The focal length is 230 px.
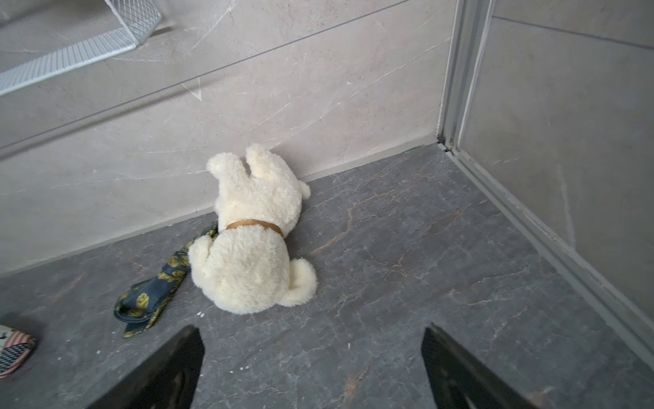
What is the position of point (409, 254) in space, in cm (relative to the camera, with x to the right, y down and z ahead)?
(13.3, 6.6, 32.2)

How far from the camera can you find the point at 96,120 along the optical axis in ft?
1.251

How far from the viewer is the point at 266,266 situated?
279 mm

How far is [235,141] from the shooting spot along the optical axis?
436mm

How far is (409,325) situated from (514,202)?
0.240 m

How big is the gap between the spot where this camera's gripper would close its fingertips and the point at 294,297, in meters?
0.217

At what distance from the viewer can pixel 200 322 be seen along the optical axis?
13.11 inches

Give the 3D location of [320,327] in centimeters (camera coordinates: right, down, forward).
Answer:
(0.6, 14.4, 29.0)

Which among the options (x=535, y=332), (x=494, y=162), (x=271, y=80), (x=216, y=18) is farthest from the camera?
(x=494, y=162)

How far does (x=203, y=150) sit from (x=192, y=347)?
0.425 meters

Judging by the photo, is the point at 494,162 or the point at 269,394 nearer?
the point at 269,394

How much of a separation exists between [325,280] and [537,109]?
14.84 inches

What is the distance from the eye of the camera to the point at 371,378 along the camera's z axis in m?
0.244

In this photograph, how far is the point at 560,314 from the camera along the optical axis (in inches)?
9.49

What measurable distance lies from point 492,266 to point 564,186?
0.156 m

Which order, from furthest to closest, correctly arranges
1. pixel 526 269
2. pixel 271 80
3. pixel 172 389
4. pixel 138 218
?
pixel 138 218
pixel 271 80
pixel 526 269
pixel 172 389

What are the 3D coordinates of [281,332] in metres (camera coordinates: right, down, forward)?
(-0.043, 0.154, 0.297)

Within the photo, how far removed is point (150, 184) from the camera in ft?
1.539

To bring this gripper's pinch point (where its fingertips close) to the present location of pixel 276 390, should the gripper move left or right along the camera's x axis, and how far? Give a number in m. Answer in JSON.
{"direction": "left", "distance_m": 0.044}

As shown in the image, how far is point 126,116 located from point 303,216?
0.335 m

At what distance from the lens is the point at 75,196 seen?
1.515 feet

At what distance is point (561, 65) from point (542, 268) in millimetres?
235

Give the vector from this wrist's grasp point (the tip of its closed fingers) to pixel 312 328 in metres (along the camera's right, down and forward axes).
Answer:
(-0.003, 0.096, 0.195)

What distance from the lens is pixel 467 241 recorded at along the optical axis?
31.4 centimetres

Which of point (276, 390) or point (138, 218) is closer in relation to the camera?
point (276, 390)

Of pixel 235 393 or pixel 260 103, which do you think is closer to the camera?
pixel 235 393

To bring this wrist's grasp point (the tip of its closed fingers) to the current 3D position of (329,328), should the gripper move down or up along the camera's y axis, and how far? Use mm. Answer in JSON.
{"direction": "down", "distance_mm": 93}
